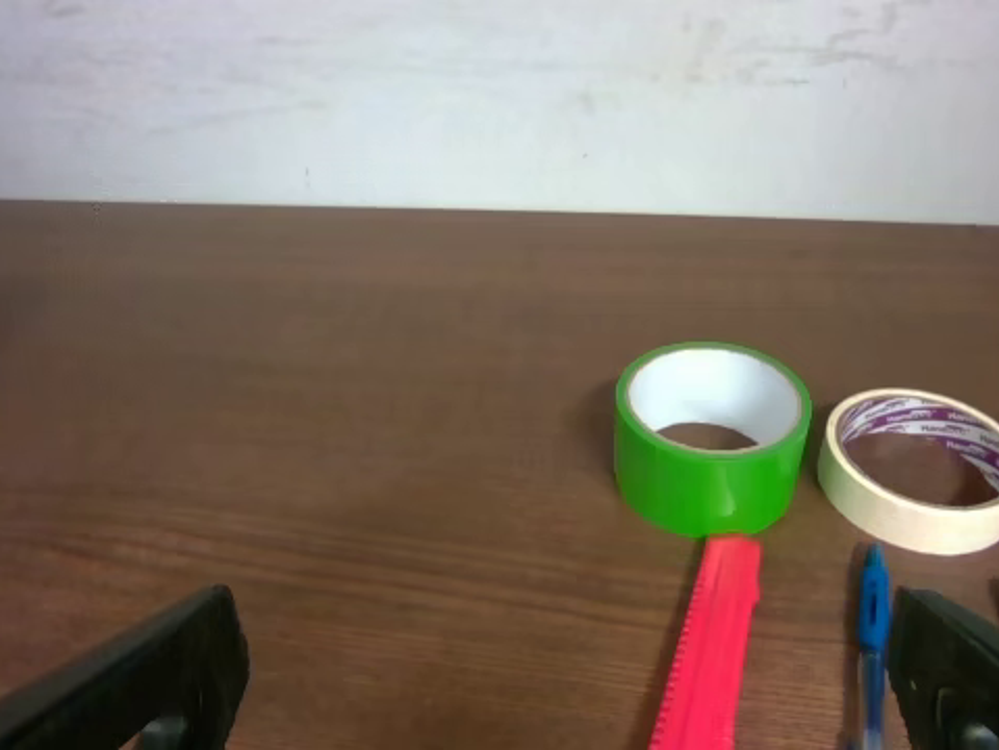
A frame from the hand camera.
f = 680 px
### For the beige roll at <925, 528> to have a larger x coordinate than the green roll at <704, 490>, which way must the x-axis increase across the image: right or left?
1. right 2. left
1

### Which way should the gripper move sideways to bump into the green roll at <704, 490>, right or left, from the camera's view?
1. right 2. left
1

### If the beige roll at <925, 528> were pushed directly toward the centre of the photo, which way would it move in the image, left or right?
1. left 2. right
1

